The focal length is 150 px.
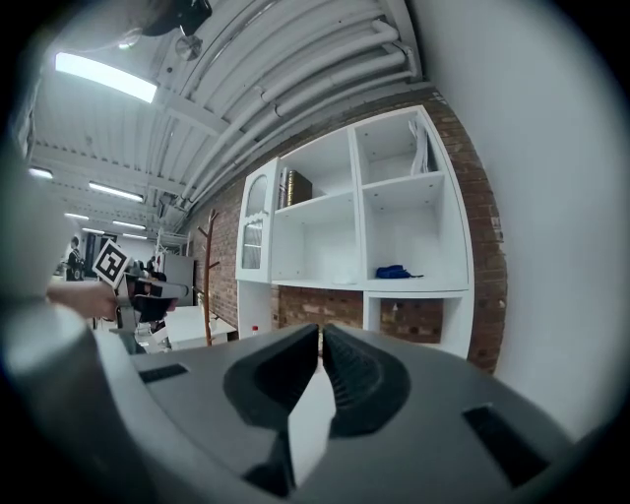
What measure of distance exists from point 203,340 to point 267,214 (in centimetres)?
122.7

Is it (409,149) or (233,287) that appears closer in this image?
(409,149)

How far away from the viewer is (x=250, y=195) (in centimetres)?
81.2

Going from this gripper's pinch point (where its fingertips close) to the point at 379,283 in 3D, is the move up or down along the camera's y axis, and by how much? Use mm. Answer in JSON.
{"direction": "down", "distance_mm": 38}

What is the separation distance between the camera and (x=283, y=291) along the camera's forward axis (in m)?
1.010

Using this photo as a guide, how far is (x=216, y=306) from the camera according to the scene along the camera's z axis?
1.598 metres

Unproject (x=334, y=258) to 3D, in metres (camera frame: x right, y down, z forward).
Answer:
(0.082, 0.035, 0.747)

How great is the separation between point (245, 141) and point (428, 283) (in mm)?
1730

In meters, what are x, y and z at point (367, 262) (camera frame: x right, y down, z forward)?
(0.147, 0.032, 0.428)

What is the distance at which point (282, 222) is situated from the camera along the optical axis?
715mm

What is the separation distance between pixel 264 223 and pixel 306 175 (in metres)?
0.420

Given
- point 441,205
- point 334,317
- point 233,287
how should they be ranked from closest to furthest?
point 441,205, point 334,317, point 233,287

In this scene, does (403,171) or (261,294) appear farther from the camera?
(261,294)

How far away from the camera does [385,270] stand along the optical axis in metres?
0.512

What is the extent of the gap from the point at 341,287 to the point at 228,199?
194.2 centimetres

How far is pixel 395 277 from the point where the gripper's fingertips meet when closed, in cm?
40.9

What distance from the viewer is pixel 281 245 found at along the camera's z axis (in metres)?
0.702

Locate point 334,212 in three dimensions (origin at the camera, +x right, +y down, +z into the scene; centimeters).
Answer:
(7.3, -17.8, 65.4)

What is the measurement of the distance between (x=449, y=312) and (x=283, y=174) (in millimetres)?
933

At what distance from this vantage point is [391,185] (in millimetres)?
419

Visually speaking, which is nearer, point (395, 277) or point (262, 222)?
point (395, 277)

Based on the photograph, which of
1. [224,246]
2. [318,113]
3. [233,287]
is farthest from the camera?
[224,246]

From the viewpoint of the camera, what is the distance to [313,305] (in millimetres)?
866

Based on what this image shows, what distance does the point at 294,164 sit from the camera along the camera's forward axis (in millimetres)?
751

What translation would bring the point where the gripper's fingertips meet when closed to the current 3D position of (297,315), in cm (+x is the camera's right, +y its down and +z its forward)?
(-12.5, 36.5, 81.3)

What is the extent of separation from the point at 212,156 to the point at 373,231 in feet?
6.115

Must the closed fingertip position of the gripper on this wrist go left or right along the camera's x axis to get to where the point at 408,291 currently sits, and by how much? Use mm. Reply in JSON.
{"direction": "right", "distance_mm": 246}
